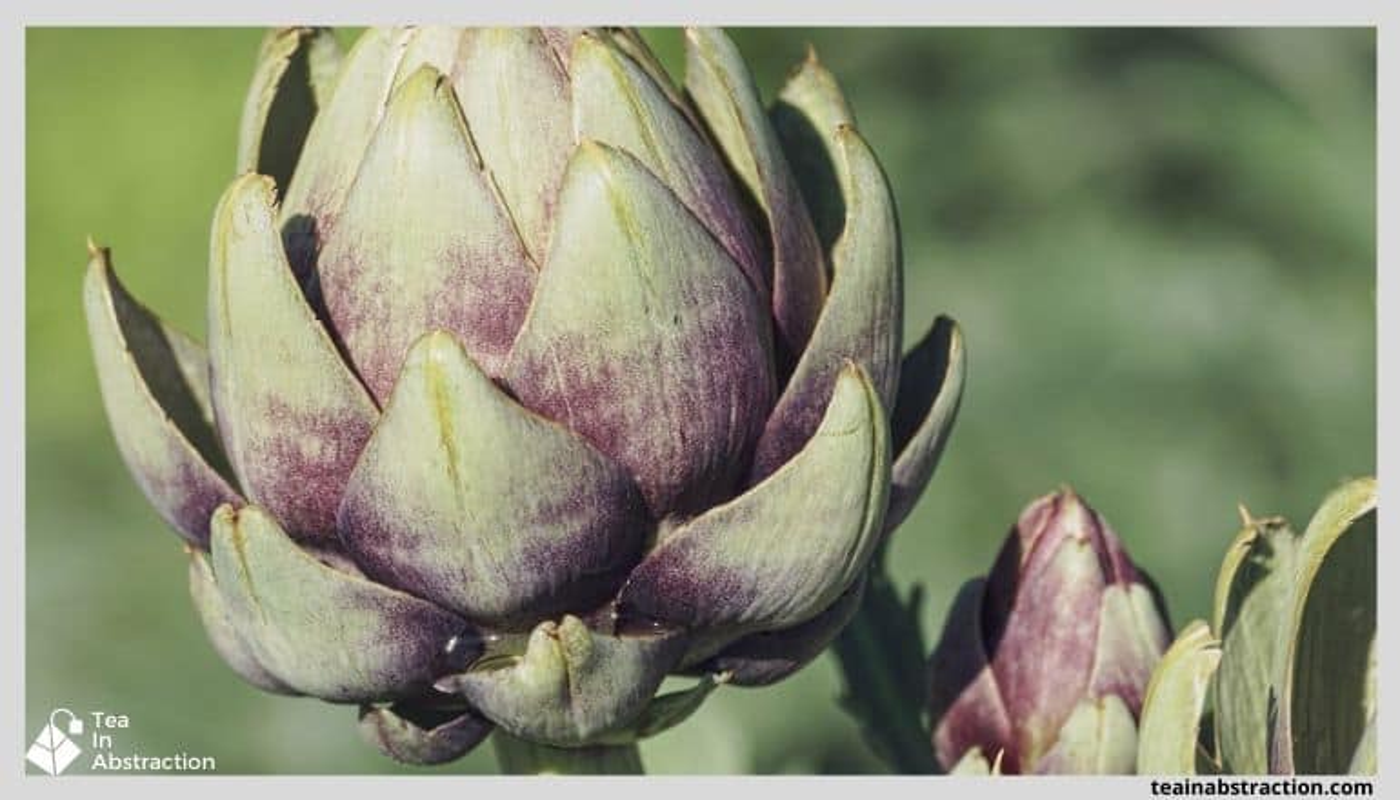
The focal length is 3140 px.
Give the depth of the artichoke at 528,384 relative to the camera. Report lengths in cm. No need to be exact. Number only.
Answer:
40
Give me the range from the camera to the green artichoke leaf at 644,335. Report lengths in cm. No need to be exact. Number only.
Answer:
39
Camera-to-spot at 515,644 range? Report lengths in cm. No need to be exact. Number only.
Answer:
41
How far from the camera would you say the small artichoke bud at 1048,650 is? Report lengths in cm. No need to be exact. Number only.
Answer:
44
If I'm looking through this camera, how far away is the spot at 697,226? Report lengths in cm. No need to be exact. Number only.
Answer:
40
the depth at the spot at 382,150? Report lengths in cm. No need to be exact. Number only.
Answer:
40
